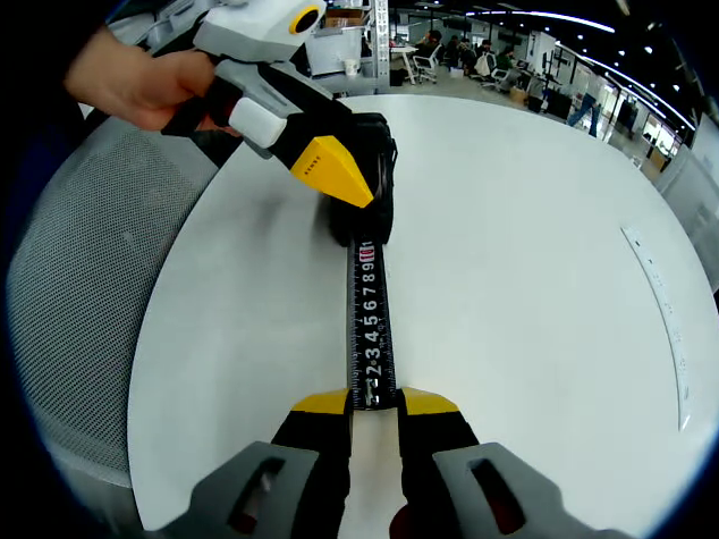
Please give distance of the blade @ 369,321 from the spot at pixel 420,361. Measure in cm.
3.9

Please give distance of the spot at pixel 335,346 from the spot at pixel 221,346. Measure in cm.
8.5

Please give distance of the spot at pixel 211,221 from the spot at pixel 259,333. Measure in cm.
15.7

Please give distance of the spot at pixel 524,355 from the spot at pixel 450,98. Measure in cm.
56.4

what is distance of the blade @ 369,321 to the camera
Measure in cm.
13.4

